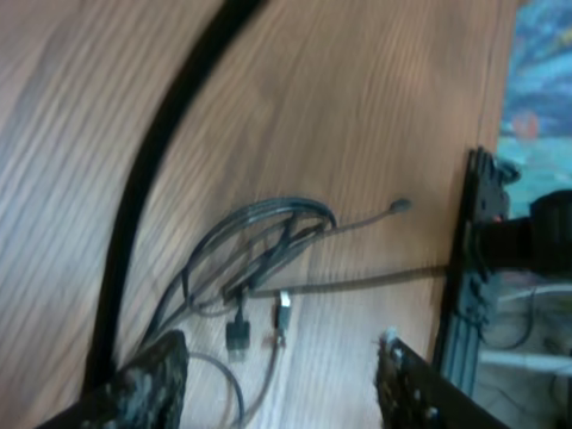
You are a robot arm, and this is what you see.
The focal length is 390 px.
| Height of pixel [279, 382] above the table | 0 mm |
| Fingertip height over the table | 242 mm |
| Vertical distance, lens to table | 329 mm |
